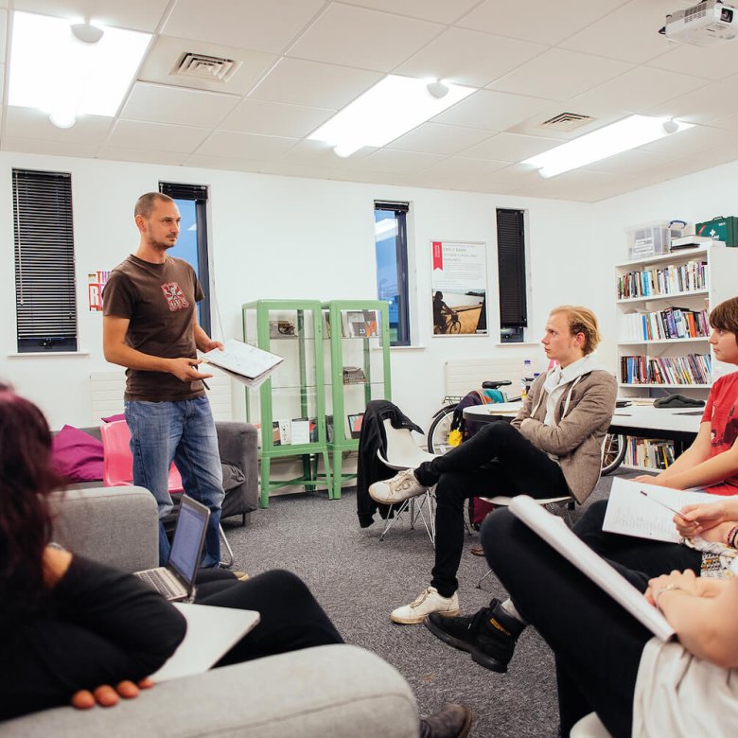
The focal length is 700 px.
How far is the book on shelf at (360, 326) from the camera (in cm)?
549.2
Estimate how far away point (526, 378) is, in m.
6.461
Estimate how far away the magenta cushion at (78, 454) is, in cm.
393.2
